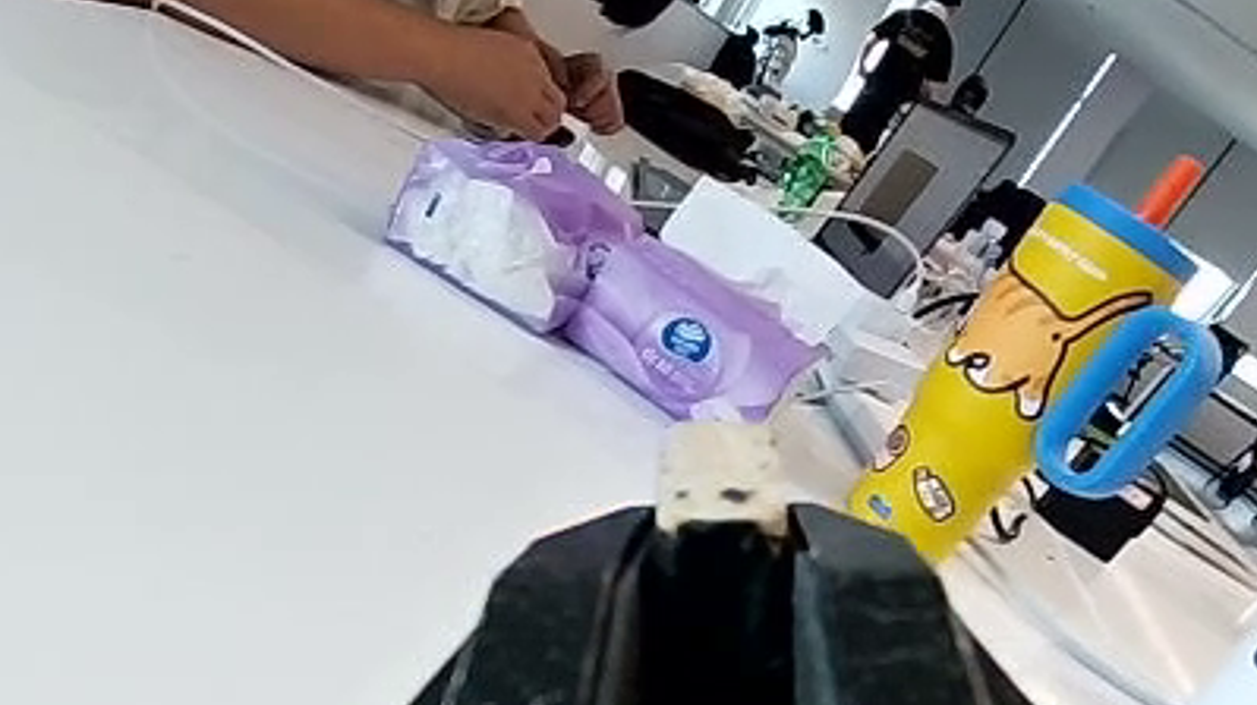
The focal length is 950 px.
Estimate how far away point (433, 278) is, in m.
0.476
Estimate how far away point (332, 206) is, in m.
0.481
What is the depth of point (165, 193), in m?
0.387
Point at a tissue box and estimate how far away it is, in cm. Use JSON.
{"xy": [505, 218], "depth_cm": 46.7}
